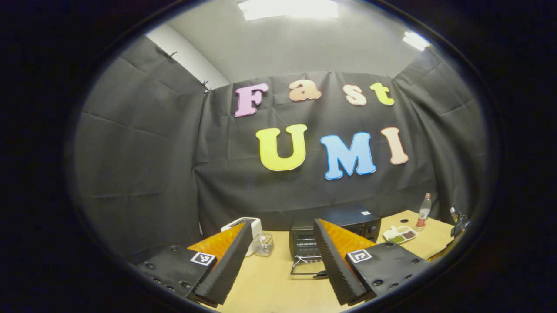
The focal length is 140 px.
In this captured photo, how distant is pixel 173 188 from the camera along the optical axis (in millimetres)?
682

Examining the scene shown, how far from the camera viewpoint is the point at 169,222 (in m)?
0.57

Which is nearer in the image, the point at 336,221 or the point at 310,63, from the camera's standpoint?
the point at 336,221

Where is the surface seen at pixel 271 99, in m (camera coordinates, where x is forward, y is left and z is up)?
(1.082, 0.067, 0.573)

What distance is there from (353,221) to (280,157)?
64.3cm

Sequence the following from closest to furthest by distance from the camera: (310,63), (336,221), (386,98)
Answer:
1. (336,221)
2. (386,98)
3. (310,63)

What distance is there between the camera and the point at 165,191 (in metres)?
0.62

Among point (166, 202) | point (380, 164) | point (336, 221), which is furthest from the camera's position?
point (380, 164)

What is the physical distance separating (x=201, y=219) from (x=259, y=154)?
30.52 inches

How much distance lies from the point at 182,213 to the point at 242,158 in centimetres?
62.9

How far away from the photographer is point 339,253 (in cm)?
7.1

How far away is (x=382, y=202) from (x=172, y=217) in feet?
4.54

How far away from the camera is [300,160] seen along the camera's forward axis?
35.42 inches

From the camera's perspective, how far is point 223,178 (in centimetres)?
94.1

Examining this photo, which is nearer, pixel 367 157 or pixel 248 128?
pixel 367 157

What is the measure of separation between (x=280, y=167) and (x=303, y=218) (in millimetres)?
427

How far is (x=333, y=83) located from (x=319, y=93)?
22.3cm

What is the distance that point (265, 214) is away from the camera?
0.87 metres

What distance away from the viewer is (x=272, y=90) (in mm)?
1112

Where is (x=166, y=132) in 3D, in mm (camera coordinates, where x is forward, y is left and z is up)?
(690, 762, 205)

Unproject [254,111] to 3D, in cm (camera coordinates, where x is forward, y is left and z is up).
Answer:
(107.0, 20.0, 44.0)

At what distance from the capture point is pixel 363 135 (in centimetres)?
85.8

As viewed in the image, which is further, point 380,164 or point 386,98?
point 386,98
